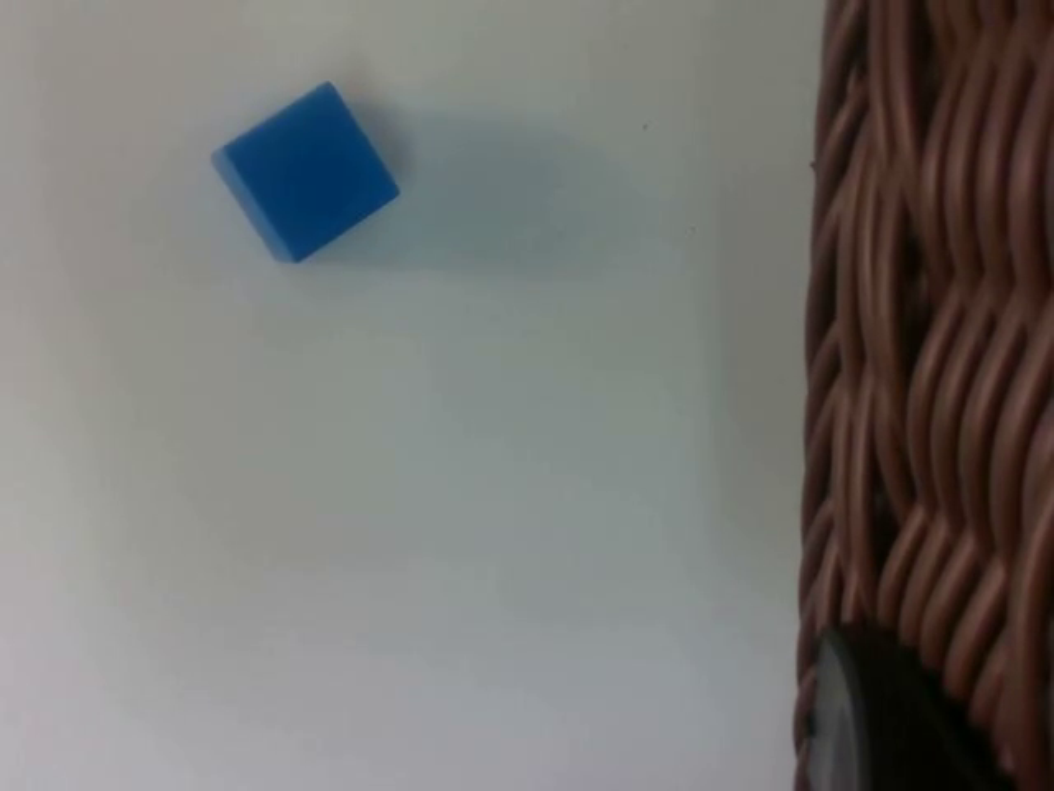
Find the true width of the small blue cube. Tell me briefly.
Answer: The width of the small blue cube is 3.5 cm.
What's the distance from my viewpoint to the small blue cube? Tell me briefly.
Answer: The small blue cube is at a depth of 23.7 cm.
